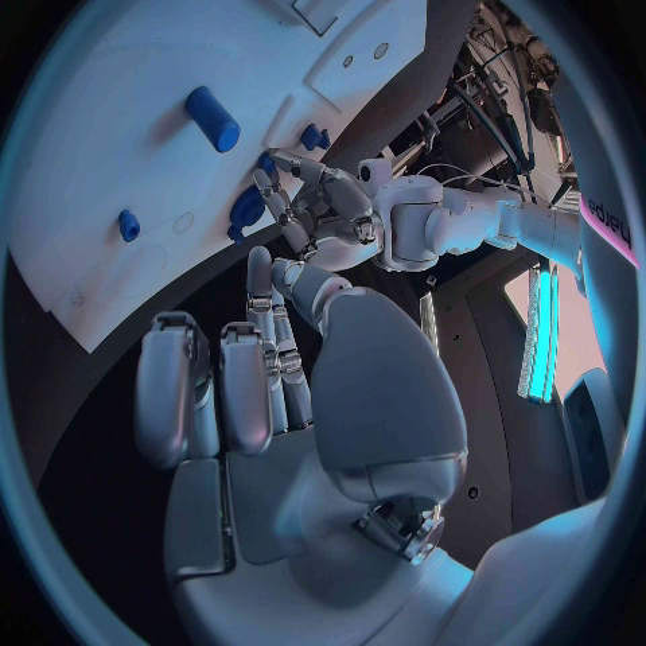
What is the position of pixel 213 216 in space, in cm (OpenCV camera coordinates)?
(-12.8, -10.5, 18.5)

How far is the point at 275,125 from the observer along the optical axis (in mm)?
140

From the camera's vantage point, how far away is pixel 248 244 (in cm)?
35.8

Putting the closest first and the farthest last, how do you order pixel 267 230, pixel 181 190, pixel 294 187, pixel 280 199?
pixel 181 190, pixel 280 199, pixel 294 187, pixel 267 230

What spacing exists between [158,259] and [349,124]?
343 millimetres

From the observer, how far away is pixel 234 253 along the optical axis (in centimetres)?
33.6

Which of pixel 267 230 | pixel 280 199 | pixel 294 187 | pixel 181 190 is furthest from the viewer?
pixel 267 230

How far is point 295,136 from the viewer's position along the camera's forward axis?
0.17 metres

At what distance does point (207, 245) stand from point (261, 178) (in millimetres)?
112

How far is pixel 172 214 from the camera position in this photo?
0.415ft

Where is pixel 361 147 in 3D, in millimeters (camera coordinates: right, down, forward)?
(116, -378, 392)

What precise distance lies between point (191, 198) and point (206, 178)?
0.02m

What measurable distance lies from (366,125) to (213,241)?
359mm

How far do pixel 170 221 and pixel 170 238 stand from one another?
22mm

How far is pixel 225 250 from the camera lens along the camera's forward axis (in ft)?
0.95

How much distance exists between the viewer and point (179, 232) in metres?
0.15

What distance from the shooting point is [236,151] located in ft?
0.44

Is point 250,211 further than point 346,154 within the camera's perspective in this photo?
No

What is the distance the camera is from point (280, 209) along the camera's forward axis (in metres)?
0.19

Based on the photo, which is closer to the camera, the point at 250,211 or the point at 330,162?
the point at 250,211

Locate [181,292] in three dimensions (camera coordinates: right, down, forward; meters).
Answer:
(-0.228, -0.040, 0.248)

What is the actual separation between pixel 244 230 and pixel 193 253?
0.11m
